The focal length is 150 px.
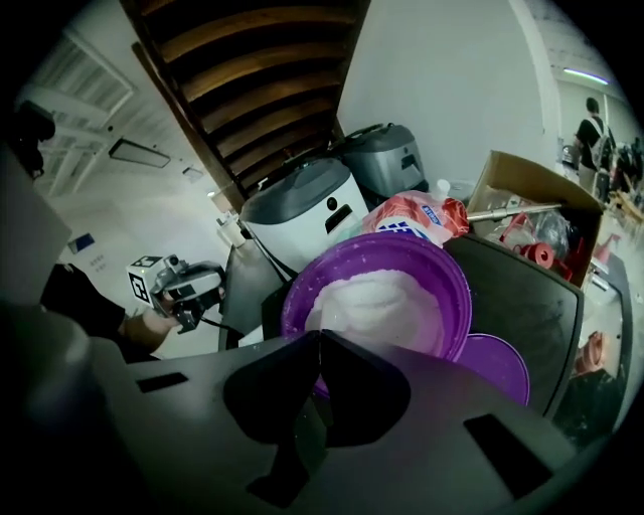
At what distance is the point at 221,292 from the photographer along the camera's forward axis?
10.26 inches

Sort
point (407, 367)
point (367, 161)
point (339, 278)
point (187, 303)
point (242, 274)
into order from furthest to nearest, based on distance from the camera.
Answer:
point (242, 274) → point (367, 161) → point (187, 303) → point (339, 278) → point (407, 367)

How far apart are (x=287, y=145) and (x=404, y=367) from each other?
1802mm

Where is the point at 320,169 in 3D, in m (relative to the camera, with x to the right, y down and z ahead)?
(0.001, -0.332, 0.533)

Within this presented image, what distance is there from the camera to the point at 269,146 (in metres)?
1.275

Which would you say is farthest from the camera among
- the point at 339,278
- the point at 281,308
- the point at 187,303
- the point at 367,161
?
the point at 367,161

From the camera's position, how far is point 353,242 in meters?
0.184

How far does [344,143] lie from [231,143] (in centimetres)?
90.1

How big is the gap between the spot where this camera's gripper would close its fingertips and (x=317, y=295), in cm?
7.4

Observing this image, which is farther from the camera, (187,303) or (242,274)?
(242,274)

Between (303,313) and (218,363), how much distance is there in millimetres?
115

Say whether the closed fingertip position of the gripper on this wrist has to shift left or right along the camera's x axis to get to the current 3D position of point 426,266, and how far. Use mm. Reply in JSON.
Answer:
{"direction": "right", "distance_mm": 115}

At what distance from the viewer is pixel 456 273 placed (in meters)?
0.104

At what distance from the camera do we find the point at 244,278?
8.526 ft

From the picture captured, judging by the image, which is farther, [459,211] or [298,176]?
[298,176]

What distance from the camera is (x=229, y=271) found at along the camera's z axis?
10.460ft

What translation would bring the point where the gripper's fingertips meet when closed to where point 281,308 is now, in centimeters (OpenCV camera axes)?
(-9.6, 8.5, 27.8)

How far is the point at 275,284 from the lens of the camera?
79.74 inches

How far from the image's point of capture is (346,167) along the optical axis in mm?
629

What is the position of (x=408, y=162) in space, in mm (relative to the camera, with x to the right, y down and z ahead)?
(558, -599, 797)

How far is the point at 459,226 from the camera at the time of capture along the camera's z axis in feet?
0.684

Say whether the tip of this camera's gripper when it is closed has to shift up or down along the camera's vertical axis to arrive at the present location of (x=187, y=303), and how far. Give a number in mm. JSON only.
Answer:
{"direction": "down", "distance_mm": 32}

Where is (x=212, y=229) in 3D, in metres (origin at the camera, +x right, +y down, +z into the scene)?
(-2.809, -0.696, 3.462)

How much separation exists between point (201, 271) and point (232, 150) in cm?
128.4

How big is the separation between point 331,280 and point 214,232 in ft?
14.336

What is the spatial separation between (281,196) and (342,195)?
25.4 cm
